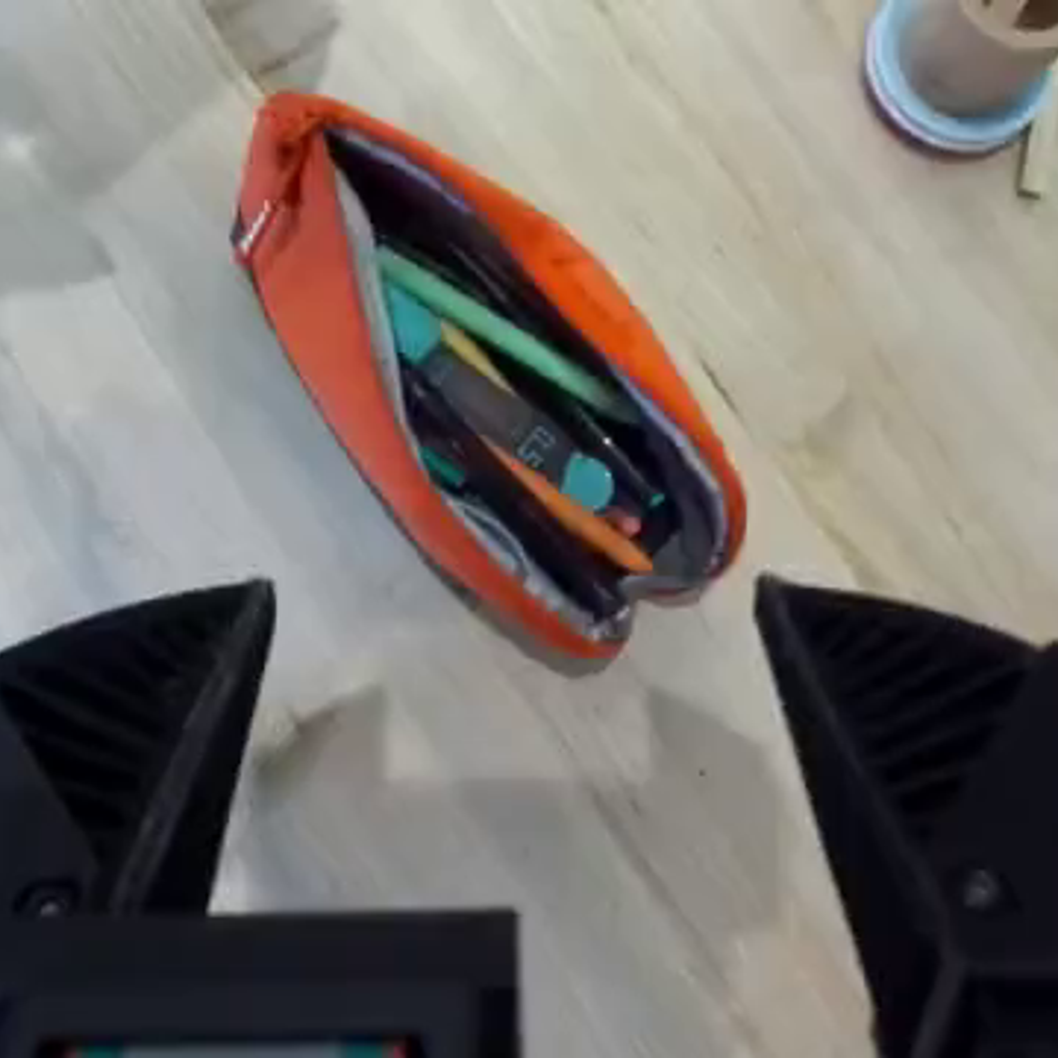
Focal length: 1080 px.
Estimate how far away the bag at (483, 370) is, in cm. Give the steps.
Physical size: about 21.3 cm
Edges: (276, 97), (656, 598)
Size in pixels = sqrt((656 - 276)^2 + (598 - 97)^2) = 629 px
Distance from the camera = focal length * physical size / size in pixels = 1080 * 21.3 / 629 = 36.6 cm
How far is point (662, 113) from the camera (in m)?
0.454
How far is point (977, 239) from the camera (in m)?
0.457
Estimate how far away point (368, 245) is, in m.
0.333
